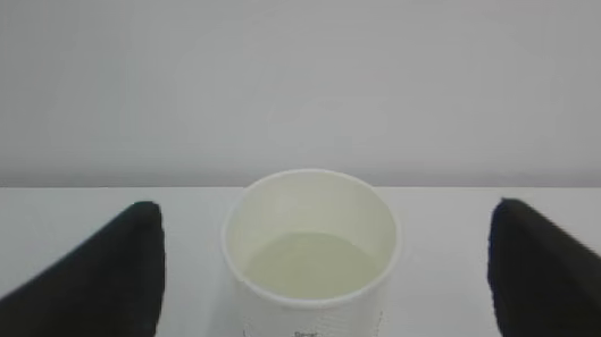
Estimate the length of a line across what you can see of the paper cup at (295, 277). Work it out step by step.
Actual size ≈ 6.2 cm
Opposite edges: (234, 277), (387, 277)
Apparent size = 387 - 234 = 153 px
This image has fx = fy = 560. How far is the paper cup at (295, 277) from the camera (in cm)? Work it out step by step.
Depth = focal length × actual size / apparent size = 560 × 6.2 / 153 = 22.7 cm
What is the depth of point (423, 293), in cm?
37.5
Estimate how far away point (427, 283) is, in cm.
38.2
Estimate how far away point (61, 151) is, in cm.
47.8
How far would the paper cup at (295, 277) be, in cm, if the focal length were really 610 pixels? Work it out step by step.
Depth = focal length × actual size / apparent size = 610 × 6.2 / 153 = 24.7 cm
